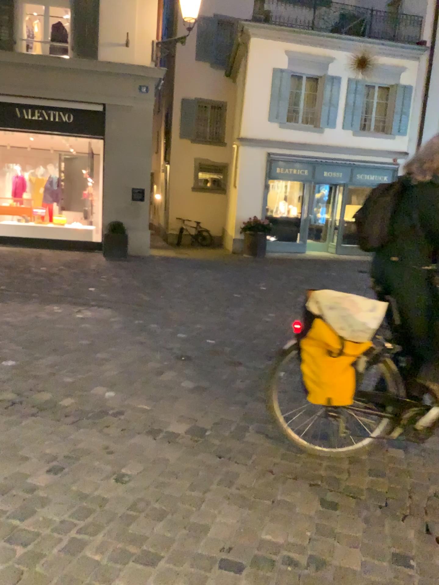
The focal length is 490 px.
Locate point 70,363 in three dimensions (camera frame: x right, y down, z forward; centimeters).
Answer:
(-113, 59, 372)

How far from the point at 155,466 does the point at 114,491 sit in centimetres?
28

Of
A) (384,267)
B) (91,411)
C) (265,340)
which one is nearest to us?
(384,267)

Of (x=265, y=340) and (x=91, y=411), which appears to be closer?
(x=91, y=411)

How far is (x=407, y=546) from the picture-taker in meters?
1.98

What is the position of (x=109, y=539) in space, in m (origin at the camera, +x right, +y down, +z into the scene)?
(-0.42, 0.97, 1.87)

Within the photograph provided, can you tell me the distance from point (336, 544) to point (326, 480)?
0.46 meters

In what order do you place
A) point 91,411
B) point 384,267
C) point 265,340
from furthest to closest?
1. point 265,340
2. point 91,411
3. point 384,267

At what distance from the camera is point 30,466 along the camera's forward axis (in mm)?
2338

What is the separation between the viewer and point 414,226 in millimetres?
2242

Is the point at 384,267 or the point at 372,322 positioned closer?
the point at 372,322

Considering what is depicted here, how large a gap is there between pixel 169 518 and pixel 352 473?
992 millimetres

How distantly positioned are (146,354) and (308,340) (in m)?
2.06

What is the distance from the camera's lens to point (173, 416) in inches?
118

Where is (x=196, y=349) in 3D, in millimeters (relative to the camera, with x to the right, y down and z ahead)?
(-192, 556, 4266)

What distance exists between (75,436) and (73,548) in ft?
2.97

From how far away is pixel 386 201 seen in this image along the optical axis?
2.34 m

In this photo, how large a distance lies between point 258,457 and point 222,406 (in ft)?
2.05

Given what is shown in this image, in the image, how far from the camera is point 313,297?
2223 millimetres

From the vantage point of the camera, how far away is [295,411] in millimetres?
2848

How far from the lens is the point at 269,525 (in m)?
2.03

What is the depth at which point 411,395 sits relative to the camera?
2574 millimetres
